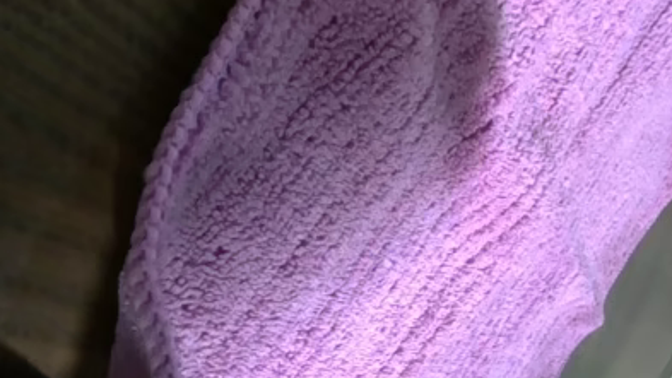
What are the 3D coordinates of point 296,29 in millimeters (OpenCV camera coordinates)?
(-7, -26, 95)

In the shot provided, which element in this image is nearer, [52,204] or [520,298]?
[52,204]

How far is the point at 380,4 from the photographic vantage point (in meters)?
0.104

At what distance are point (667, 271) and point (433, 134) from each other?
0.432 m

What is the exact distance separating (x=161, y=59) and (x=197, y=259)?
0.116 feet

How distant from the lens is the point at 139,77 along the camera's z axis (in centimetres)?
8.3

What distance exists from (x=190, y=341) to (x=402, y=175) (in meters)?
0.061

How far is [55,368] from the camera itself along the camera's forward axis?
0.091 m

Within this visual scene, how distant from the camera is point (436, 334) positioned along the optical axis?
0.175m

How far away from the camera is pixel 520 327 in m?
0.236

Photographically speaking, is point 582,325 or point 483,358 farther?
point 582,325

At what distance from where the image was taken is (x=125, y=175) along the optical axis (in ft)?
0.287

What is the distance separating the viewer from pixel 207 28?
8.8 centimetres

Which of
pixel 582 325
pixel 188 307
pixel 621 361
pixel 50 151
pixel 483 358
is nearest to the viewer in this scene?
pixel 50 151

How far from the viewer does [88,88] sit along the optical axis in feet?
0.258

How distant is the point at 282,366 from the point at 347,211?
1.62 inches

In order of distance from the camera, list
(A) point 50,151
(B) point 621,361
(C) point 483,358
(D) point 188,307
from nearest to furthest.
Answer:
(A) point 50,151
(D) point 188,307
(C) point 483,358
(B) point 621,361

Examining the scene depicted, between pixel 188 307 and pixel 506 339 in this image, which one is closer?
pixel 188 307

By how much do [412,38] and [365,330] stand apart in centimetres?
7.9

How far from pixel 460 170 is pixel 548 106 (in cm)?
3.9

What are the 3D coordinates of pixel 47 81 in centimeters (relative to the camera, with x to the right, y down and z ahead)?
(-3.9, -1.4, 7.4)

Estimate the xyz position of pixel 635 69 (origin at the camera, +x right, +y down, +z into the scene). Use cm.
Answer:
(10.8, -4.3, 20.6)

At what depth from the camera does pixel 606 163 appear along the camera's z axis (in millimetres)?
231
